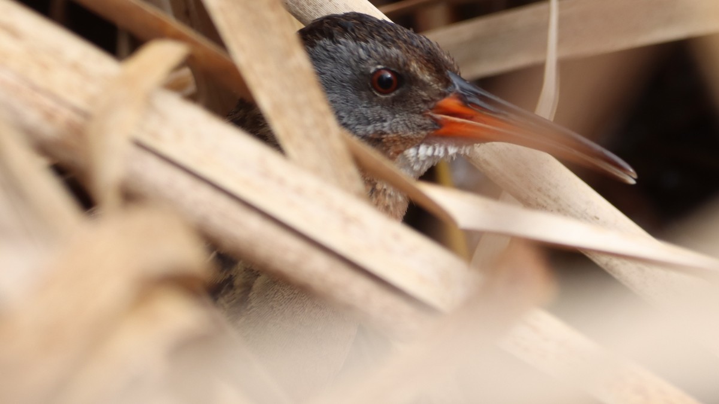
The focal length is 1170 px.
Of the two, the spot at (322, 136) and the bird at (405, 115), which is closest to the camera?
The spot at (322, 136).
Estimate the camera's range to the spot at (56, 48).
Around 5.6 in.
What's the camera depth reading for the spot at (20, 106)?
Around 5.5 in.
